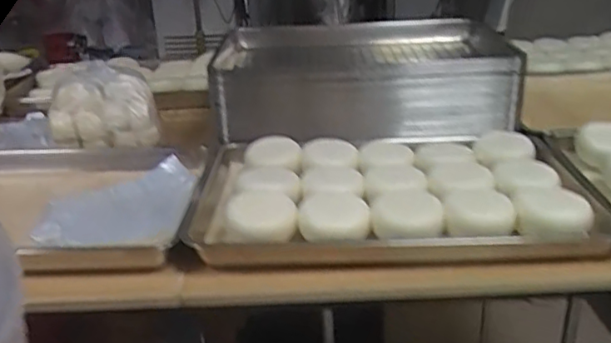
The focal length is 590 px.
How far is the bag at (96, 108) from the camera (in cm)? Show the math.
Opposite edges: (47, 113), (157, 112)
Physical span ~ 22.8 cm
Span in the image = sqrt((157 - 47)**2 + (113 - 112)**2) = 110 px
Depth = focal length * physical span / span in the image = 590 * 22.8 / 110 = 122.3 cm
